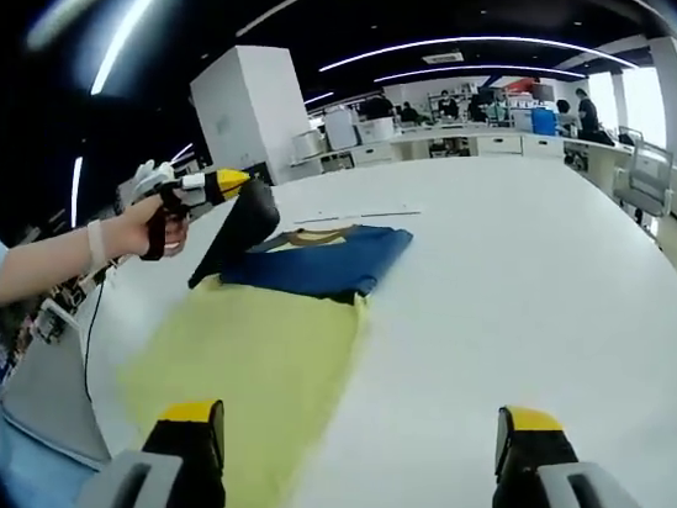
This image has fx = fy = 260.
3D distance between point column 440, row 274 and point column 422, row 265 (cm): 3.0
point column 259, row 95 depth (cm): 245.5
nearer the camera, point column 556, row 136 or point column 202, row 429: point column 202, row 429
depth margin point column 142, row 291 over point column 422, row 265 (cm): 25.5
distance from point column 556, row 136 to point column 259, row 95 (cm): 296.9
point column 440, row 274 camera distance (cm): 27.4
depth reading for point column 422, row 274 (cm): 28.4
